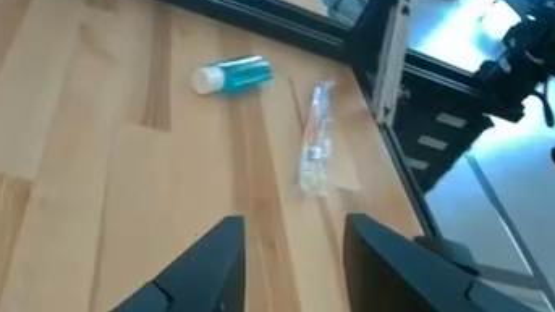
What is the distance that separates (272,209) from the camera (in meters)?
0.400

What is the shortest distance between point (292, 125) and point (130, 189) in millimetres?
191

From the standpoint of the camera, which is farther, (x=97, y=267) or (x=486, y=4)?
(x=486, y=4)

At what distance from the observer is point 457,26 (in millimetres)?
3892

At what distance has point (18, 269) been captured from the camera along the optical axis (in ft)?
0.900

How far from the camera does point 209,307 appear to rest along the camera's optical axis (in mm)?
67

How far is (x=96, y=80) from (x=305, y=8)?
1.083ft

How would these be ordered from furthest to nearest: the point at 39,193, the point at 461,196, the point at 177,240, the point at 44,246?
the point at 461,196, the point at 177,240, the point at 39,193, the point at 44,246

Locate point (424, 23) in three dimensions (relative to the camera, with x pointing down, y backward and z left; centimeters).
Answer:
(-91.2, -362.6, -100.6)

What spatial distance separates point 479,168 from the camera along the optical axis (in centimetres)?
255.3

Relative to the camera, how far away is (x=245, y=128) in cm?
46.0

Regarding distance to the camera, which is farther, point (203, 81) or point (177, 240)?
point (203, 81)

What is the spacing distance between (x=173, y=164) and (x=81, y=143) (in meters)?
0.067

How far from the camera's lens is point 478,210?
88.93 inches

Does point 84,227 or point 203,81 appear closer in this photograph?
point 84,227

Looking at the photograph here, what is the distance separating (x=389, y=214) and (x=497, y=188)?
2.226 meters

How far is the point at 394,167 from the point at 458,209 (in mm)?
1800

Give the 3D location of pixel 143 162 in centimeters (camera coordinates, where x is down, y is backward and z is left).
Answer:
(0.5, -37.3, 9.7)

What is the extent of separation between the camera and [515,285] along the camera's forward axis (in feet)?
6.489

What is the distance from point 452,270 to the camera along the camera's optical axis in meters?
0.080

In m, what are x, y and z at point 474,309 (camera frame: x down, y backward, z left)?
(0.019, -0.068, -0.025)

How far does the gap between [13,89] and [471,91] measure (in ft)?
1.872

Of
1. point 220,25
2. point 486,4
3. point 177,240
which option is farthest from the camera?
point 486,4
